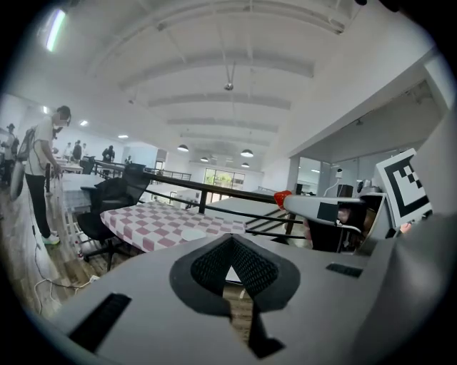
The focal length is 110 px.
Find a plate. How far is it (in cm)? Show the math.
Position in the image: (193, 234)
Opposite edges: (181, 234), (206, 234)
Size in the image = 206 − 181 = 25 px
Actual size ≈ 14.9 cm
Distance from the camera = focal length × actual size ÷ size in the image = 110 × 14.9 ÷ 25 = 65.6 cm
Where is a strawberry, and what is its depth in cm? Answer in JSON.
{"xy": [280, 198], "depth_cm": 16.0}
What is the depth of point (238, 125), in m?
4.295
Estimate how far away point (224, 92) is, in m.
2.749
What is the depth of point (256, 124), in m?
4.028
